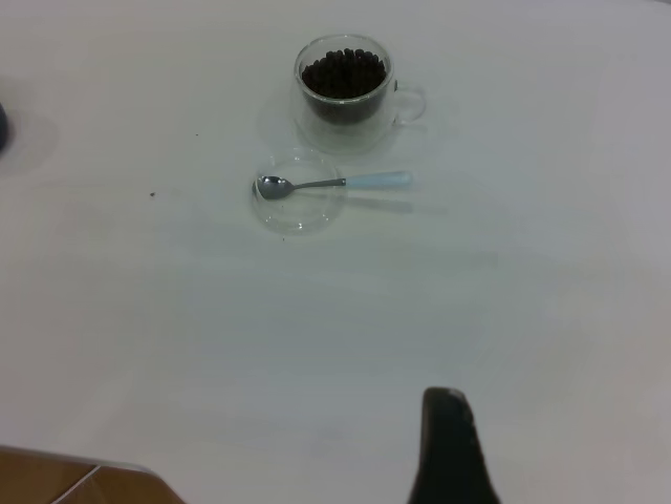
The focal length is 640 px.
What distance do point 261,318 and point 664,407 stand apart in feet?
1.012

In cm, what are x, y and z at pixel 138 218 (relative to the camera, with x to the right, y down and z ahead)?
(-17.2, -3.5, 57.7)

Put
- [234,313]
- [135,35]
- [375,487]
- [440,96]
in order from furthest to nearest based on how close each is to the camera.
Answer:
1. [135,35]
2. [440,96]
3. [234,313]
4. [375,487]

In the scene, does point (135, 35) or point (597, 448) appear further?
point (135, 35)

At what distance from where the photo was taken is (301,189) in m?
0.586

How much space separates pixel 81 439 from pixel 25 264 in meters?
0.172

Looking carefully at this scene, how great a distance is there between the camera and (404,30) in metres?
0.689

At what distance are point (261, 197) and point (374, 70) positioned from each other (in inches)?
6.02

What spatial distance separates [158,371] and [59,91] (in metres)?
0.341

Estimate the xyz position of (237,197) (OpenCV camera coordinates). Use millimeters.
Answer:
(-85, -55, 584)

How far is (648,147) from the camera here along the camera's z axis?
59.2cm

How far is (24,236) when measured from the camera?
1.875 ft

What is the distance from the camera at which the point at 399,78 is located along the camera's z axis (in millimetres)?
654

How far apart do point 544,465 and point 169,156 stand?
0.421 metres

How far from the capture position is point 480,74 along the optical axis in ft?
2.136

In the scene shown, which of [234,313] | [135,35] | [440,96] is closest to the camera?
[234,313]

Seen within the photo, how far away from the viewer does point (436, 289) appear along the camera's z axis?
1.725 ft

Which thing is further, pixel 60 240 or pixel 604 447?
pixel 60 240

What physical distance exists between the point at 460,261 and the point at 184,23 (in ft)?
1.368

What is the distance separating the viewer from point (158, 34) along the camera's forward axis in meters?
0.706

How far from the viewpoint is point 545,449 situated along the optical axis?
45.6 centimetres

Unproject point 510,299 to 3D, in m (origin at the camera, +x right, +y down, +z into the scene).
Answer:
(0.146, 0.034, 0.518)
